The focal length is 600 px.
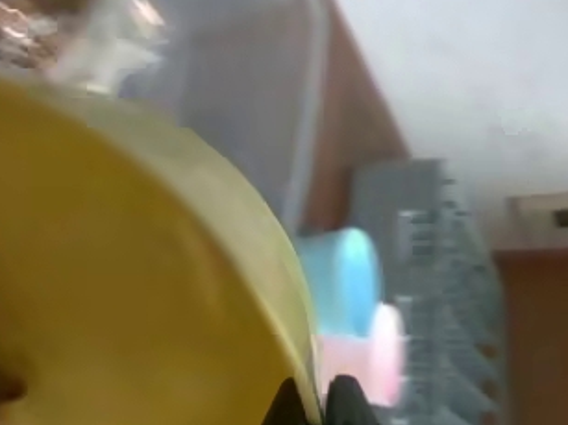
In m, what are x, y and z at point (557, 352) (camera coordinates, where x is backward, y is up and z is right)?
(-1.096, -0.261, 0.513)

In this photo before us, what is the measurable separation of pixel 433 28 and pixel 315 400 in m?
0.687

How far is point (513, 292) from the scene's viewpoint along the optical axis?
1184 mm

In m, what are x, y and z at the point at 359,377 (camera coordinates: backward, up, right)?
(-0.435, -0.119, 0.056)

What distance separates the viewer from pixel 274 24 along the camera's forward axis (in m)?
0.354

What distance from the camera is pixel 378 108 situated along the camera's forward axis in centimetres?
80.2

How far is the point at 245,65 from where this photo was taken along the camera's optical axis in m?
0.355

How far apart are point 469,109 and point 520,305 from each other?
510mm

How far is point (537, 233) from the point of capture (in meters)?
1.146

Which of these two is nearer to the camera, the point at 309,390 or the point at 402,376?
the point at 309,390

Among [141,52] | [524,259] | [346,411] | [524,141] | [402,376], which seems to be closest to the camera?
[346,411]

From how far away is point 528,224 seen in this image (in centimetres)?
112.0

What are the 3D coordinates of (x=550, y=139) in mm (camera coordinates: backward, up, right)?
(-870, 109, 399)

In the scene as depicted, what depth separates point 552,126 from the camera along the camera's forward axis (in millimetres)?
841

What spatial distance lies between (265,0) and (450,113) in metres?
0.556

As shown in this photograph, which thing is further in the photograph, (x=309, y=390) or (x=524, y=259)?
(x=524, y=259)

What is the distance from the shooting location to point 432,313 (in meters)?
0.601

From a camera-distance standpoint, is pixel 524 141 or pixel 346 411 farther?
pixel 524 141

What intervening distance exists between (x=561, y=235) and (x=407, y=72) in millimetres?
572

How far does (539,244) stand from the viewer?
119.4 centimetres

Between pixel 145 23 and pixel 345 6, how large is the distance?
0.382 metres

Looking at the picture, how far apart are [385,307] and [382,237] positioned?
196 mm

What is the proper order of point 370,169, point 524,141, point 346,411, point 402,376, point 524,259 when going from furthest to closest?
point 524,259 → point 524,141 → point 370,169 → point 402,376 → point 346,411
